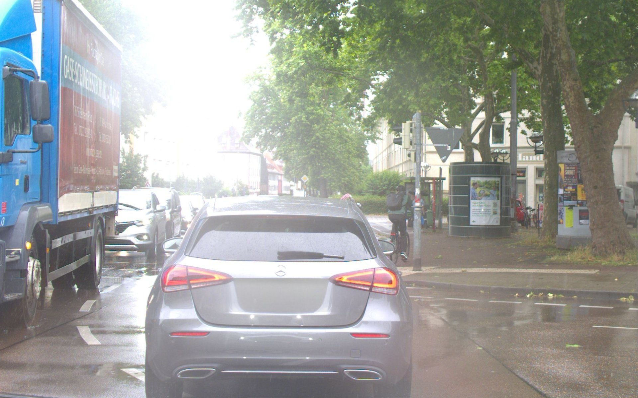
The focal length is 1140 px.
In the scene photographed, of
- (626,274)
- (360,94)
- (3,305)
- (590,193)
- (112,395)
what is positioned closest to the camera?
(112,395)

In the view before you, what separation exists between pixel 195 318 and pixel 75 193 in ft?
23.3

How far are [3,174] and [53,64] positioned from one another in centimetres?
263

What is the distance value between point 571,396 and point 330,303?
2.61m

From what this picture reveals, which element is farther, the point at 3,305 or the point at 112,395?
the point at 3,305

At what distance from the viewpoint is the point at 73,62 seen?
43.6 feet

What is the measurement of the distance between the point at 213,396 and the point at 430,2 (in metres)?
36.0

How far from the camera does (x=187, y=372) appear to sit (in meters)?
6.87

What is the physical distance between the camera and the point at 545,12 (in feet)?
108

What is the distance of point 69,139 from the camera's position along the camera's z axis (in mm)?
13158

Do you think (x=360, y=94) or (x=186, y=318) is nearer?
(x=186, y=318)

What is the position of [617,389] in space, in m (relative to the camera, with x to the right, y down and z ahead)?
(2.32, 1.50, 8.80)

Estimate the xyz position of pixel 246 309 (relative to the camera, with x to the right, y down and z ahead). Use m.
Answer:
(-0.42, 0.68, 6.80)

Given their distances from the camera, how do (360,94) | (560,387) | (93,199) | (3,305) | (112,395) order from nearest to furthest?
(112,395)
(560,387)
(3,305)
(93,199)
(360,94)

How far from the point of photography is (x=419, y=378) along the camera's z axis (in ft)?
22.9

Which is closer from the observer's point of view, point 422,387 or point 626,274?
point 422,387

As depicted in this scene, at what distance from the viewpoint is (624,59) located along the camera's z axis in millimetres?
34949

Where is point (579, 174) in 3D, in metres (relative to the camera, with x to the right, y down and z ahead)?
(7.25, -0.55, 31.42)

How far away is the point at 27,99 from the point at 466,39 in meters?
36.7

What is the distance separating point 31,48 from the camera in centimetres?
1267

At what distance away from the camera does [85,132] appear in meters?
14.3

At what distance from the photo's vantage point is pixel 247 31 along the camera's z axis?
126ft

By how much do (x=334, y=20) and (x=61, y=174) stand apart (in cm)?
2376
